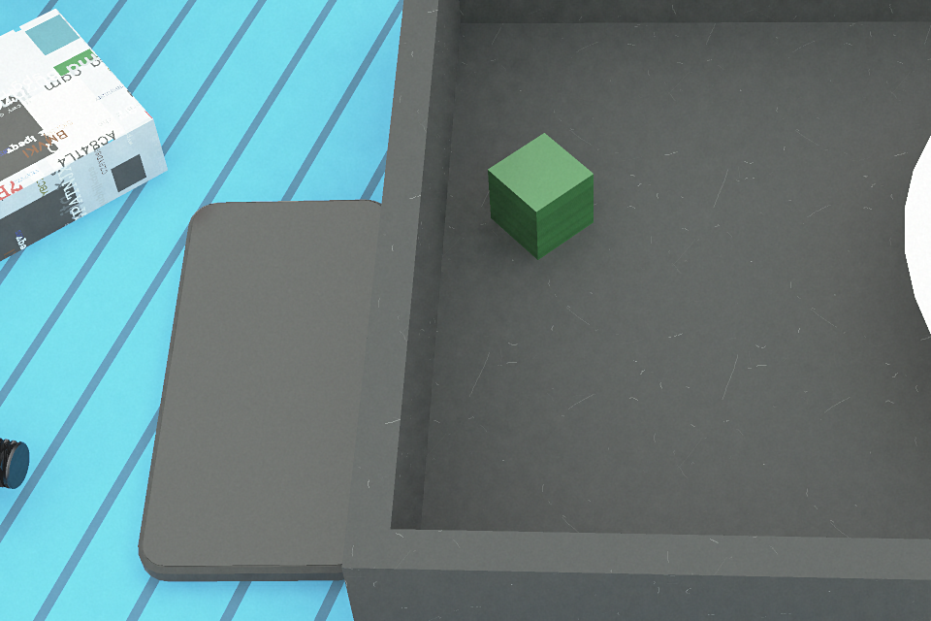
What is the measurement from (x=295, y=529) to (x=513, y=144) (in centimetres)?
18.3

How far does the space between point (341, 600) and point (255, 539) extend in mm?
34

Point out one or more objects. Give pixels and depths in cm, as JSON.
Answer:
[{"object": "phone", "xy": [262, 393], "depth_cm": 57.9}]

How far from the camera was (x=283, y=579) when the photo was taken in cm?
54.2

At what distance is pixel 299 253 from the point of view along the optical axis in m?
0.61

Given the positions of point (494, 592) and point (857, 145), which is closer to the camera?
point (494, 592)

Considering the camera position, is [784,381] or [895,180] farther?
[895,180]

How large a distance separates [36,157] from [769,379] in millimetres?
274

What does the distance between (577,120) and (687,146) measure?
0.142 feet

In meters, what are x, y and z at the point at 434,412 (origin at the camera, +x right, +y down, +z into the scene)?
(-0.010, 0.034, 0.576)

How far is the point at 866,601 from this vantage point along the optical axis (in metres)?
0.46

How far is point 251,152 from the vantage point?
65.8 cm

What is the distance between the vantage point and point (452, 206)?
632 mm

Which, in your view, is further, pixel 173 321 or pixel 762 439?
pixel 173 321

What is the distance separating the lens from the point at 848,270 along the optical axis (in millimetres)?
604

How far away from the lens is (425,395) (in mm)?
560

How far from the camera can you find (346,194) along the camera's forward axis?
2.107 ft

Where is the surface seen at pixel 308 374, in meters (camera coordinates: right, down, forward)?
(-0.053, 0.022, 0.583)
